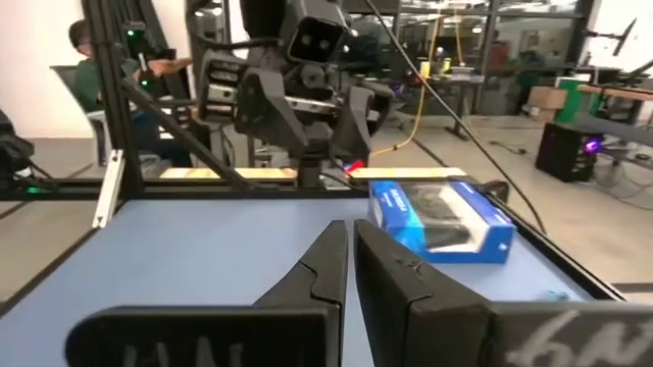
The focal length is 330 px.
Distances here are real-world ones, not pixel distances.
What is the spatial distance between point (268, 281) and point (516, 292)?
32.1cm

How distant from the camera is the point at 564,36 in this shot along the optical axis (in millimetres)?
4391

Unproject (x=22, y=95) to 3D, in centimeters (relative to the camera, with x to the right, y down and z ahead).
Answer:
(-317.5, -91.3, 348.1)

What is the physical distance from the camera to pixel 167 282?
0.44 meters

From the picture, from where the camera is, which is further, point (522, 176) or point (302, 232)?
point (522, 176)

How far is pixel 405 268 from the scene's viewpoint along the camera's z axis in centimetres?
7.2

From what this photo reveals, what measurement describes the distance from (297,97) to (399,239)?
261mm

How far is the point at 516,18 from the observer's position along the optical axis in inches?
168.76

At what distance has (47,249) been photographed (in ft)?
1.67

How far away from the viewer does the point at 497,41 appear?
4.38 metres

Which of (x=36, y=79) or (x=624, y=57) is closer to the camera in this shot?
(x=624, y=57)

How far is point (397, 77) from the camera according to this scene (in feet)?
11.88

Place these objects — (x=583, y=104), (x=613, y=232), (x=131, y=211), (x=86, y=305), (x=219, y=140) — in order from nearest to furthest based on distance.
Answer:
1. (x=86, y=305)
2. (x=131, y=211)
3. (x=219, y=140)
4. (x=613, y=232)
5. (x=583, y=104)

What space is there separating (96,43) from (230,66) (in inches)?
17.72

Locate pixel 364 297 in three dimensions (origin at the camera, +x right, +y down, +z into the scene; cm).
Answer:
(1.0, 3.1, 8.9)

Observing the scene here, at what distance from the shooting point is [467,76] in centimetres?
350.7

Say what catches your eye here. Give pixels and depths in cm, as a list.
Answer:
- table [204, 248]: 51.5 cm

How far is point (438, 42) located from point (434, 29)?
0.27 meters
